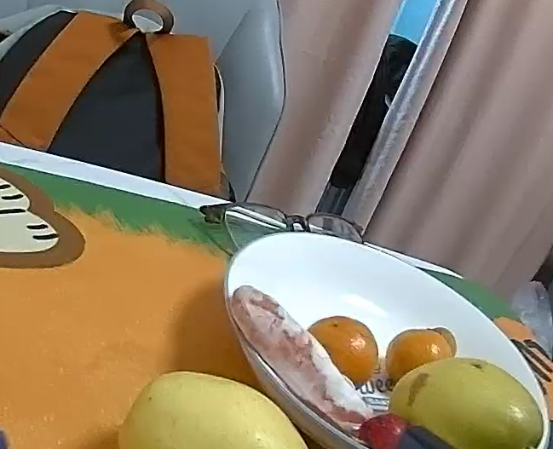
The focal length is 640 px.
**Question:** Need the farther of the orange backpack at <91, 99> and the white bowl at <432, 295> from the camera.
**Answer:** orange backpack

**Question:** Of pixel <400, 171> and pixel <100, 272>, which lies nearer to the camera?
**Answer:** pixel <100, 272>

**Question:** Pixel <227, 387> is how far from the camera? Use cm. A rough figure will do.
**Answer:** 23

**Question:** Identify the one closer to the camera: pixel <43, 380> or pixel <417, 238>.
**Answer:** pixel <43, 380>

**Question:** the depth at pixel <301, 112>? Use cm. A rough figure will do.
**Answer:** 163

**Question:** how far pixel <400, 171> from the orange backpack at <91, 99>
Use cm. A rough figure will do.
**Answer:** 120

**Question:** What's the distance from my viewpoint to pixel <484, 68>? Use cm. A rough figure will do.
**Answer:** 164

